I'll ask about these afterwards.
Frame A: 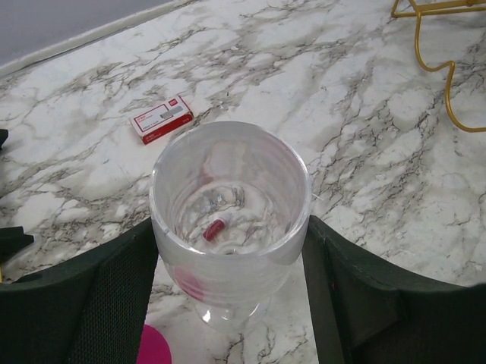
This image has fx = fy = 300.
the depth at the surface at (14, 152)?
36.9 cm
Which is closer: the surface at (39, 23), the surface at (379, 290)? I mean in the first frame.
The surface at (379, 290)
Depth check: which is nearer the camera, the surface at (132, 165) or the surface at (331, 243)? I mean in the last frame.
The surface at (331, 243)
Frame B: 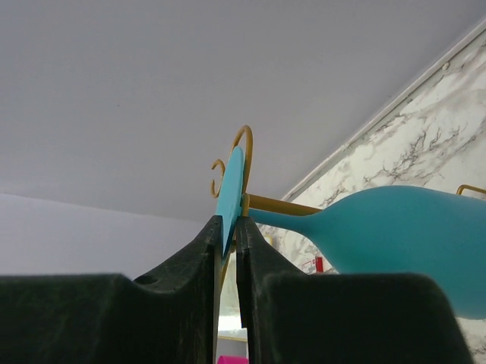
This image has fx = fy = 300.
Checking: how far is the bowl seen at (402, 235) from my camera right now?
17.3 cm
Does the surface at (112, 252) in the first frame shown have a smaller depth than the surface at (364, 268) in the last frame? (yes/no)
Yes
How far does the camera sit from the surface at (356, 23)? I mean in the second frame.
44.4 cm
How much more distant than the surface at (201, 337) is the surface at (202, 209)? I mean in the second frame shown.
99.3 cm
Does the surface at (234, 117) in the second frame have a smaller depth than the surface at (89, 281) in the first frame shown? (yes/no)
No
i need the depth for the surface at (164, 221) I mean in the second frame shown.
112.4 cm
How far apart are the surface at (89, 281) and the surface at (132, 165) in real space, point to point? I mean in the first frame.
29.1 cm
